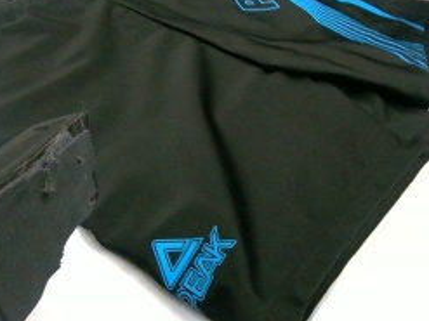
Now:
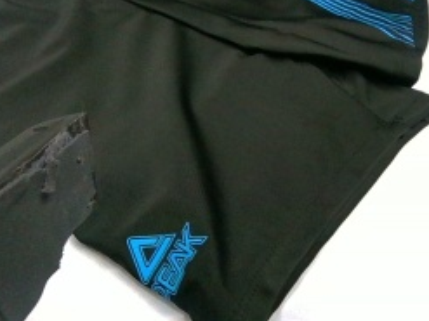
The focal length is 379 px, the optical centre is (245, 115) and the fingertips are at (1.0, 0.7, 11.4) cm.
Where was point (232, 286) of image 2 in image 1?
[263, 292]
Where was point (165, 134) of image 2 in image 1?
[189, 142]
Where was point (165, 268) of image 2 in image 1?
[192, 272]
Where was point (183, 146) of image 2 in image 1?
[207, 154]
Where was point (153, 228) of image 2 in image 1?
[180, 231]
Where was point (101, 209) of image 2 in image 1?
[124, 212]
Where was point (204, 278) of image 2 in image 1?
[233, 283]
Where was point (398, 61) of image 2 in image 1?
[415, 83]
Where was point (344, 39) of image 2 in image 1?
[361, 60]
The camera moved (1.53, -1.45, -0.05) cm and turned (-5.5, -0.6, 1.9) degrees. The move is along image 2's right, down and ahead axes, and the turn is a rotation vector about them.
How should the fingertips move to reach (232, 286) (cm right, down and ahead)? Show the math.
In image 1: (263, 292)
Lens distortion: small
Corrected for the turn = (263, 292) rotated by (5.5, 0.6, -1.9) degrees = (271, 249)
Parallax in x = 271 − 232 = 39 px
Pixels from centre = 271 − 245 = 26 px
Depth = (focal length × move right − pixels from centre × move ahead) / parallax = (379 × 1.53 − 26 × (-0.05)) / 39 = (579.87 − (-1.3)) / 39 = 581.17 / 39 = 14.9 cm
Right of the camera = (x − centre x) × depth / focal length = (232 − 245) × 14.9 / 379 = -0.5 cm
Down from the camera = (y − centre y) × depth / focal length = (286 − 115) × 14.9 / 379 = 6.7 cm
From the fingertips = (right, down, depth) − fingertips = (-0.5, 6.7, 14.9) − (1.0, 0.7, 11.4) = (-1.5, 6.0, 3.5) cm
Between the fingers? no
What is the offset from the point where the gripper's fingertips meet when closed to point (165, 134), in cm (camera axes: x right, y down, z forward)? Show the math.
In image 1: (189, 142)
Lens distortion: small
Corrected for the turn = (189, 142) rotated by (5.5, 0.6, -1.9) degrees = (194, 107)
Parallax in x = 194 − 165 = 29 px
Pixels from centre = 194 − 245 = -51 px
Depth = (focal length × move right − pixels from centre × move ahead) / parallax = (379 × 1.53 − (-51) × (-0.05)) / 29 = (579.87 − 2.55) / 29 = 577.32 / 29 = 19.9 cm
Right of the camera = (x − centre x) × depth / focal length = (165 − 245) × 19.9 / 379 = -4.2 cm
Down from the camera = (y − centre y) × depth / focal length = (134 − 115) × 19.9 / 379 = 1.0 cm
From the fingertips = (right, down, depth) − fingertips = (-4.2, 1.0, 19.9) − (1.0, 0.7, 11.4) = (-5.2, 0.3, 8.5) cm
Between the fingers? no
